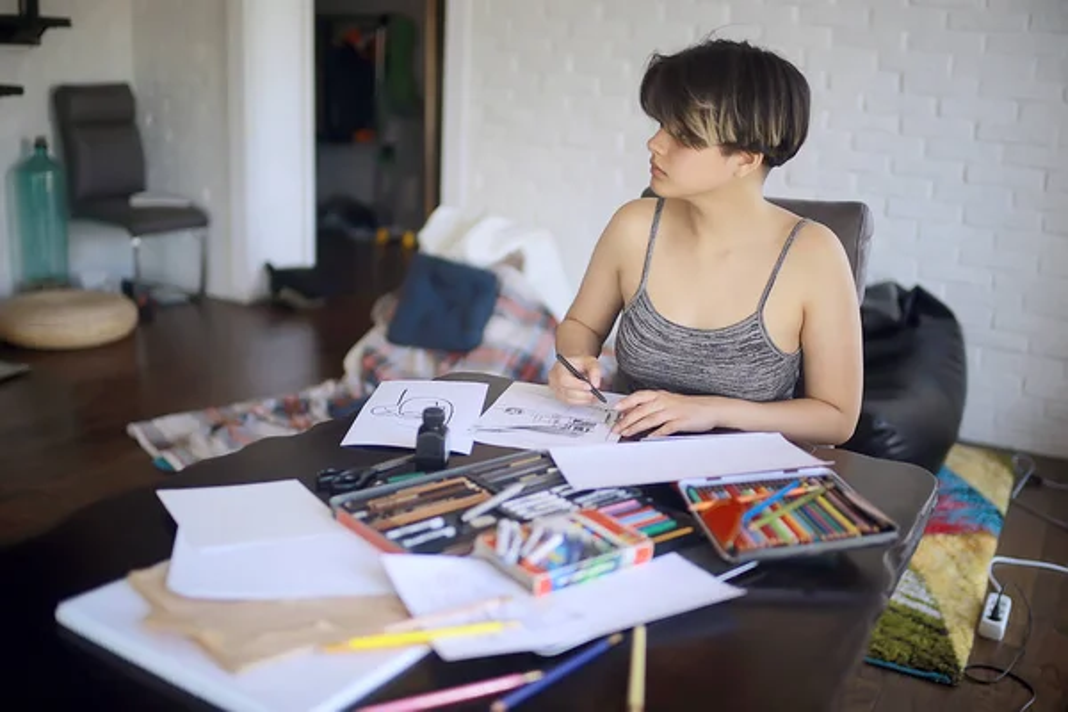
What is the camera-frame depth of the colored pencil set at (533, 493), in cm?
119.0
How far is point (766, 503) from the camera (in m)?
1.22
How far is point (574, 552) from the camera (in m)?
1.08
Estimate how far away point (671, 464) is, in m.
1.36
